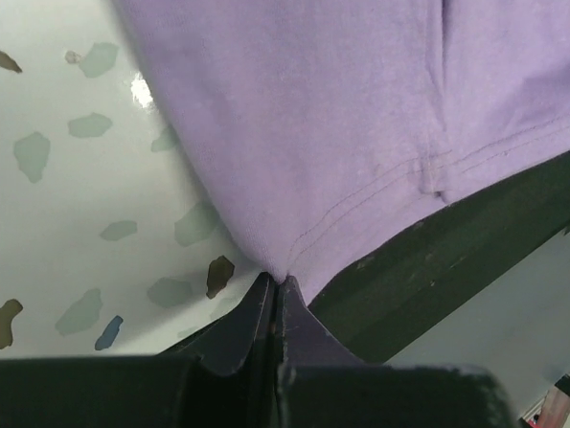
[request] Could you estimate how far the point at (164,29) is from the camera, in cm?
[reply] It's about 10.5 cm away.
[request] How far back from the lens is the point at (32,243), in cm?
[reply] I'd estimate 11.6 cm.
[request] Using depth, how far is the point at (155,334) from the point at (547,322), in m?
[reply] That's roughly 0.435 m.
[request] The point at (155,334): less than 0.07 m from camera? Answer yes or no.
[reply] no
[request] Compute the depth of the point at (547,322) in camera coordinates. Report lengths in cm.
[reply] The depth is 40.4 cm.
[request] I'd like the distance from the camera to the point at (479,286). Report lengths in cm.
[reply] Maybe 27.4 cm.
